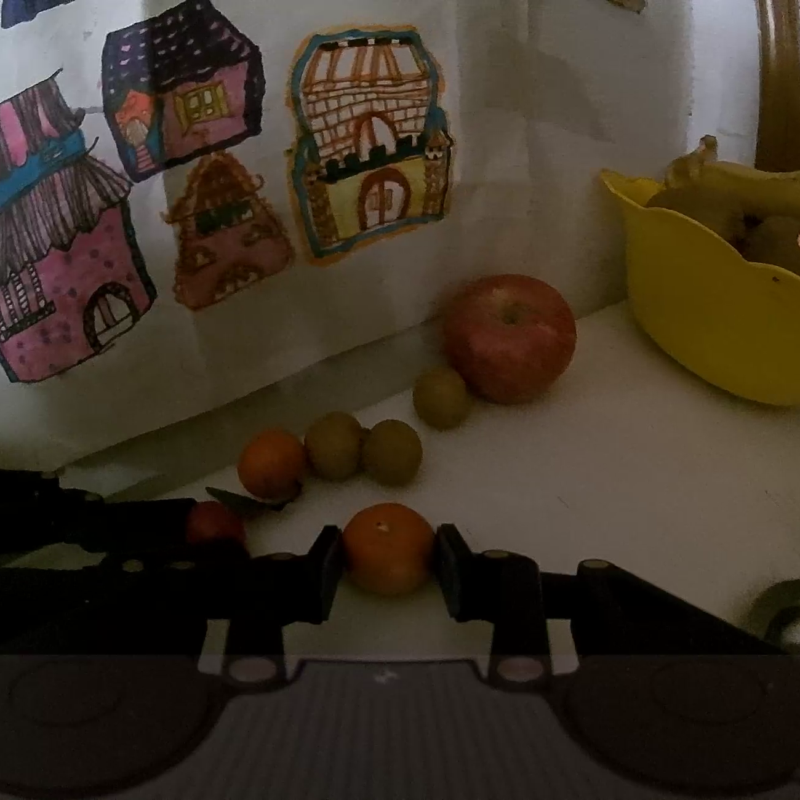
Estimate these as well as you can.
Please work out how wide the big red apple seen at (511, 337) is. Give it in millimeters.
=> 70 mm.
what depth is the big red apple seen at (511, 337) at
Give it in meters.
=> 0.210 m.
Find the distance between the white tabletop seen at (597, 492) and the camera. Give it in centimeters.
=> 18.8 cm.
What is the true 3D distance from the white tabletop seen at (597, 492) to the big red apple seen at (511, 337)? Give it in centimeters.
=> 8.4 cm.
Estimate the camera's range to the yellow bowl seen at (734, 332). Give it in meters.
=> 0.184 m.
